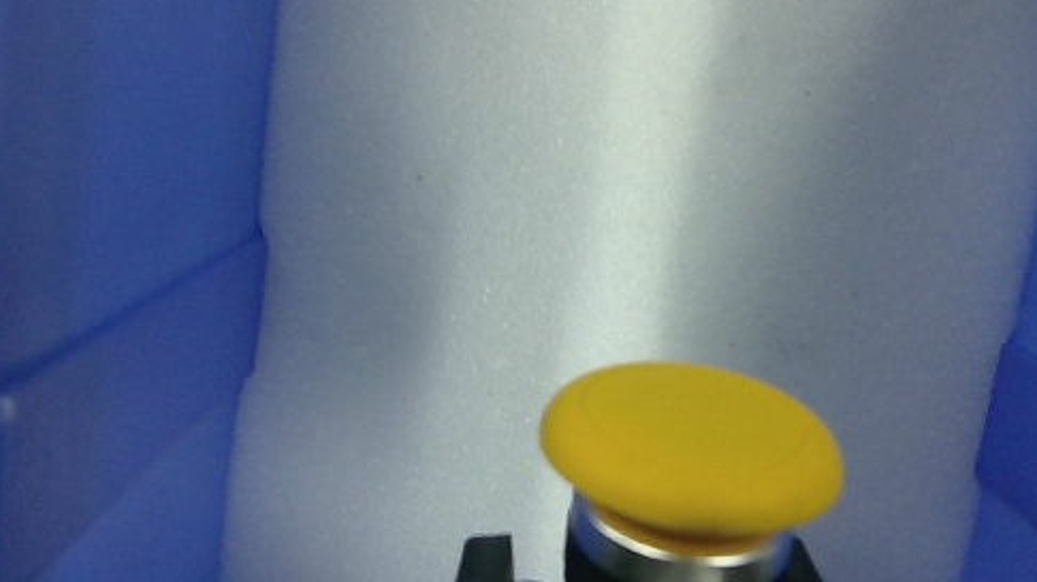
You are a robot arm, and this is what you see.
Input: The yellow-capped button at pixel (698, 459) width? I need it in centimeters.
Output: 4.2 cm
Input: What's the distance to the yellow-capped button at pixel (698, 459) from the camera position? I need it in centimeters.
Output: 14.1 cm
